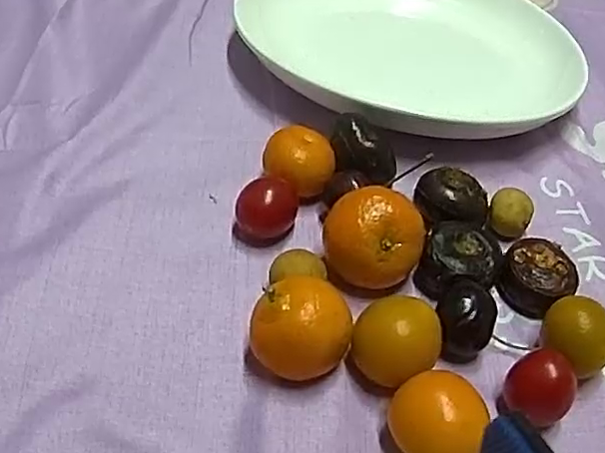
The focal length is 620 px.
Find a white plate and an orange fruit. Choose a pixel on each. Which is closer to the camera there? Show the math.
White plate: at (434, 50), depth ≈ 42.3 cm
Orange fruit: at (302, 324), depth ≈ 22.5 cm
Comparison: 22.5 < 42.3
Answer: orange fruit
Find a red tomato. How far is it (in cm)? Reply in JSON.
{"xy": [539, 388], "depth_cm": 20.9}
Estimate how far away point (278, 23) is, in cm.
43.0
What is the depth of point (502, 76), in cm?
40.0
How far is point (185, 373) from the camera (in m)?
0.244
